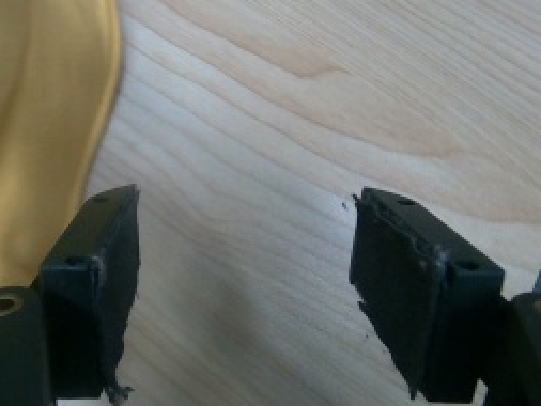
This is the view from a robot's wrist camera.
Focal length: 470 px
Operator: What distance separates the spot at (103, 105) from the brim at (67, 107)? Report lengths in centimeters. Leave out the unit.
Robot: 1.5
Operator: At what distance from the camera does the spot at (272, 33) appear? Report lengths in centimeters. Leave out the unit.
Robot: 17.1
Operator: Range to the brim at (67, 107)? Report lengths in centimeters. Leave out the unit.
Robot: 12.7
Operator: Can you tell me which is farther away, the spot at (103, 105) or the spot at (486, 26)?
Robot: spot at (486, 26)
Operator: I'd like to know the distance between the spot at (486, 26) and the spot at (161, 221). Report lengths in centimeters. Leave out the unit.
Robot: 15.3
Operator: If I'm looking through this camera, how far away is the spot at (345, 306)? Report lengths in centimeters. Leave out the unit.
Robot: 14.8
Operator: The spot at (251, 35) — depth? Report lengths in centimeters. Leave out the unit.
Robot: 16.9
